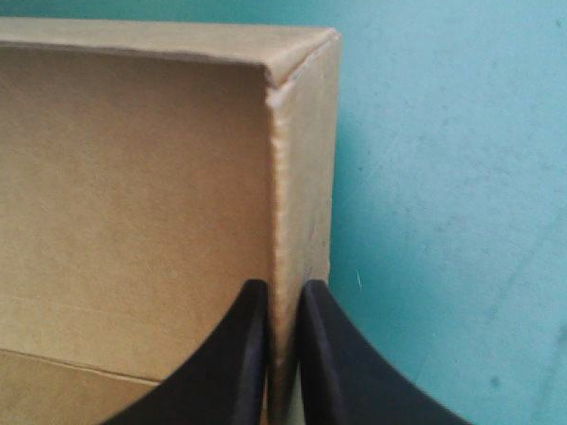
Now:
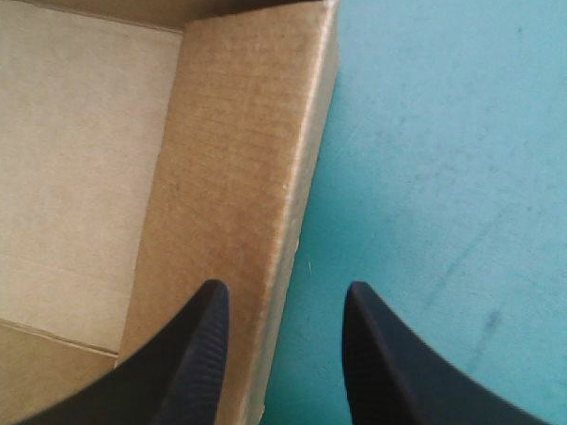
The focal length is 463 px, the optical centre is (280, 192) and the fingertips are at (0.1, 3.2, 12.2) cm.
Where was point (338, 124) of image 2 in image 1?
[377, 132]
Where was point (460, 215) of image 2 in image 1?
[516, 219]
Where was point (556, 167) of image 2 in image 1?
out of view
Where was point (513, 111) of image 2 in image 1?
[562, 106]
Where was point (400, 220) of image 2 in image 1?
[451, 228]
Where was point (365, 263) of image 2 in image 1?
[418, 276]
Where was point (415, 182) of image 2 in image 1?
[464, 187]
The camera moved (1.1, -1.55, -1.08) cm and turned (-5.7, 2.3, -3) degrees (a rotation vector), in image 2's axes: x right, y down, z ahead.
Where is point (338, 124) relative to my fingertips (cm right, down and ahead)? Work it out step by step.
In image 1: (377, 132)
Lens distortion: small
Without the rotation = (377, 132) rotated by (5.7, -2.3, 3) degrees = (364, 90)
Disparity in y = 90 - 124 = -34 px
Pixels from centre = 90 - 192 = -102 px
Depth = (focal length × move down - pixels from centre × move ahead) / disparity = (463 × (-1.55) - (-102) × (-1.08)) / (-34) = (-717.65 - 110.16) / (-34) = -827.81 / (-34) = 24.3 cm
Right of the camera = (x - centre x) × depth / focal length = (338 - 280) × 24.3 / 463 = 3.0 cm
Down from the camera = (y - centre y) × depth / focal length = (124 - 192) × 24.3 / 463 = -3.6 cm
From the fingertips = (right, down, depth) - fingertips = (3.0, -3.6, 24.3) - (0.1, 3.2, 12.2) = (2.9, -6.8, 12.1) cm
Would closing now pinch that exact spot? no
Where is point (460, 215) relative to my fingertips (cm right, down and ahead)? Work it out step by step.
In image 1: (516, 219)
Lens distortion: small
Without the rotation = (516, 219) rotated by (5.7, -2.3, 3) degrees = (492, 184)
Disparity in x = 492 - 460 = 32 px
Pixels from centre = 492 - 280 = 212 px
Depth = (focal length × move right - pixels from centre × move ahead) / disparity = (463 × 1.1 - 212 × (-1.08)) / 32 = (509.3 - (-228.96)) / 32 = 738.26 / 32 = 23.1 cm
Right of the camera = (x - centre x) × depth / focal length = (460 - 280) × 23.1 / 463 = 9.0 cm
Down from the camera = (y - centre y) × depth / focal length = (215 - 192) × 23.1 / 463 = 1.1 cm
From the fingertips = (right, down, depth) - fingertips = (9.0, 1.1, 23.1) - (0.1, 3.2, 12.2) = (8.9, -2.1, 10.9) cm
Would closing now pinch that exact spot? no
